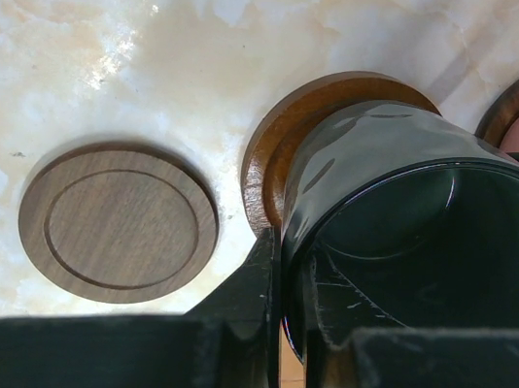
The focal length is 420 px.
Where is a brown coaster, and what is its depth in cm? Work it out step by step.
Location: (117, 212)
Endpoints: (18, 223), (216, 223)
Size in pixels = 216 - 18 = 198 px
True size ≈ 8.9 cm
Depth = focal length × true size / size in pixels = 420 × 8.9 / 198 = 18.9 cm
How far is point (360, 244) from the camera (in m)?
0.201
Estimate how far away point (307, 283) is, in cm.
9.6
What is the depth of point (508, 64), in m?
0.210
